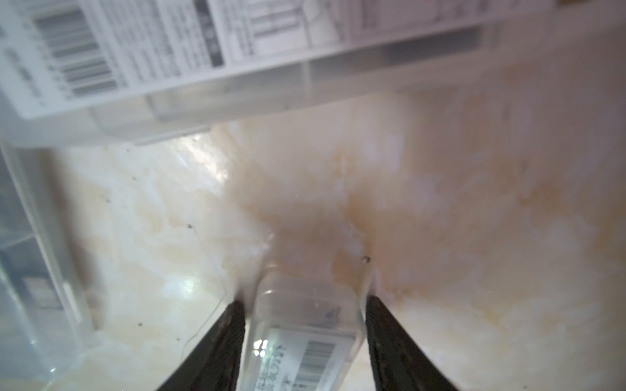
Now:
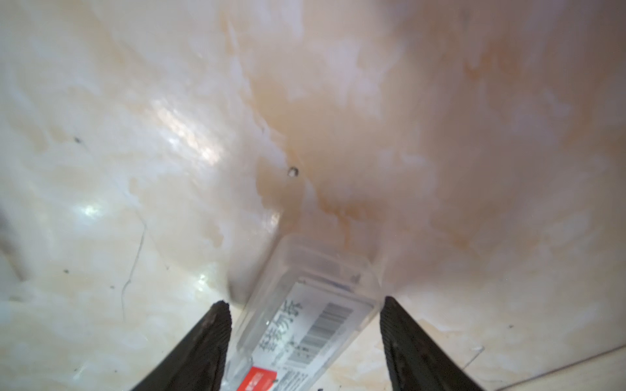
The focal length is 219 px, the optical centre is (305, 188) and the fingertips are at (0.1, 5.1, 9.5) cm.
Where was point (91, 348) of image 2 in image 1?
[139, 390]
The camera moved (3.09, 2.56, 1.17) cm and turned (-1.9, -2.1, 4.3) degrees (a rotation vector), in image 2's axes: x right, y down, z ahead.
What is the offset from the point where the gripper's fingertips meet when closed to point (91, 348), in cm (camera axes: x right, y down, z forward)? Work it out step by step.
Match in image 1: (139, 390)
Lens distortion: small
Without the rotation = (139, 390) rotated by (1.9, 2.1, -4.3) degrees = (170, 383)
Shift in x = 170 − 91 = 79 px
Pixels from centre = 170 − 305 = -135 px
Depth = (focal length × move right − pixels from centre × move ahead) ÷ shift = (219 × 3.09 − (-135) × 1.17) ÷ 79 = (676.71 − (-157.95)) ÷ 79 = 834.66 ÷ 79 = 10.6 cm
Right of the camera ≈ -10.4 cm
Down from the camera ≈ 7.2 cm
From the fingertips = (right, down, depth) − fingertips = (-10.4, 7.2, 10.6) − (0.1, 5.1, 9.5) = (-10.5, 2.1, 1.1) cm
Between the fingers? no
